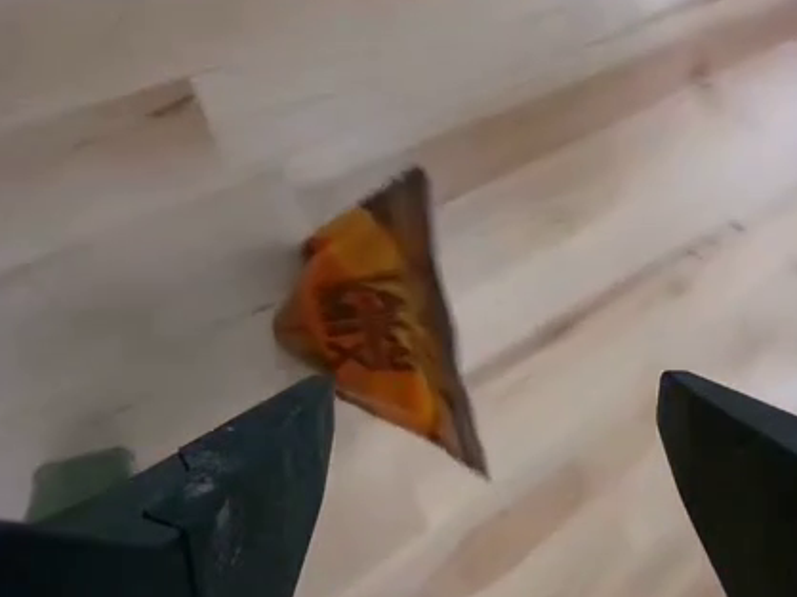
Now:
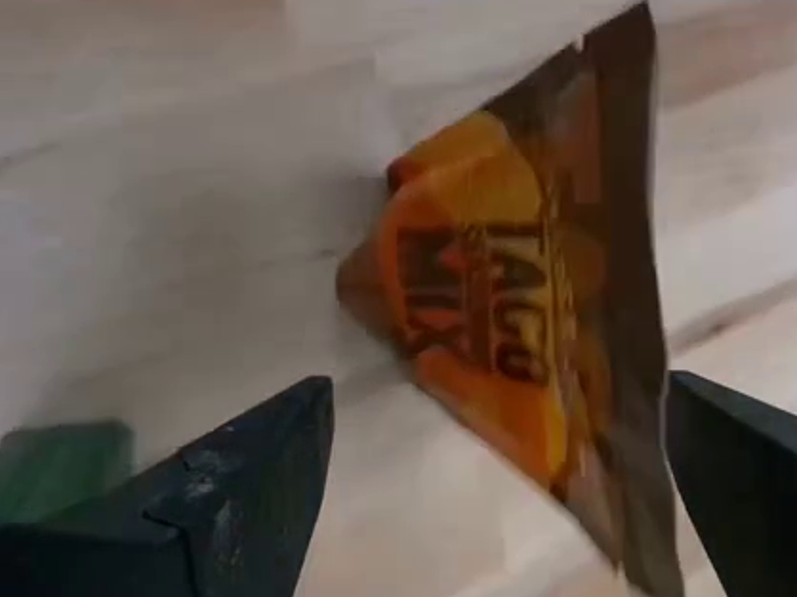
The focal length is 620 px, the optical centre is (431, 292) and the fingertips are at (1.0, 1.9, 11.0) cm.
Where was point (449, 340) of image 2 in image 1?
[356, 354]
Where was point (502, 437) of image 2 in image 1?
[398, 412]
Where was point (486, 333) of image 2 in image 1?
[379, 344]
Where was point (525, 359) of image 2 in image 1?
[405, 356]
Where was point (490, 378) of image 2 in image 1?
[385, 374]
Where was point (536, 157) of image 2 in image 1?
[392, 232]
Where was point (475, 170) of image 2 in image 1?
[360, 242]
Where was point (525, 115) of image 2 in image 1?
[381, 208]
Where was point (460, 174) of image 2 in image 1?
[351, 245]
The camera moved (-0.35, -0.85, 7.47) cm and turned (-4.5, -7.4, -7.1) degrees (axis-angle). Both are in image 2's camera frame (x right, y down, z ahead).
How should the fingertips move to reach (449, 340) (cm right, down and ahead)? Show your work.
Same point in image 1: (356, 354)
Lens distortion: small
With the camera's turn undone = (356, 354) rotated by (4.5, 7.4, 7.1) degrees = (432, 300)
Parallax in y = 300 - 340 = -40 px
Pixels from centre = 300 - 292 = 8 px
Depth = (focal length * move down - pixels from centre * move ahead) / parallax = (620 * (-0.85) - 8 * 7.47) / (-40) = (-527 - 59.76) / (-40) = -586.76 / (-40) = 14.7 cm
Right of the camera = (x - centre x) * depth / focal length = (449 - 431) * 14.7 / 620 = 0.4 cm
Down from the camera = (y - centre y) * depth / focal length = (340 - 292) * 14.7 / 620 = 1.1 cm
Offset = (right, down, depth) - fingertips = (0.4, 1.1, 14.7) - (1.0, 1.9, 11.0) = (-0.6, -0.8, 3.7) cm
Is that point where the fingertips would close? no
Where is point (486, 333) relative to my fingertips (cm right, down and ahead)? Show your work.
Same point in image 1: (379, 344)
Lens distortion: small
With the camera's turn undone = (379, 344) rotated by (4.5, 7.4, 7.1) degrees = (456, 293)
Parallax in y = 293 - 333 = -40 px
Pixels from centre = 293 - 292 = 1 px
Depth = (focal length * move down - pixels from centre * move ahead) / parallax = (620 * (-0.85) - 1 * 7.47) / (-40) = (-527 - 7.47) / (-40) = -534.47 / (-40) = 13.4 cm
Right of the camera = (x - centre x) * depth / focal length = (486 - 431) * 13.4 / 620 = 1.2 cm
Down from the camera = (y - centre y) * depth / focal length = (333 - 292) * 13.4 / 620 = 0.9 cm
Offset = (right, down, depth) - fingertips = (1.2, 0.9, 13.4) - (1.0, 1.9, 11.0) = (0.2, -1.0, 2.4) cm
Is that point where the fingertips would close? no
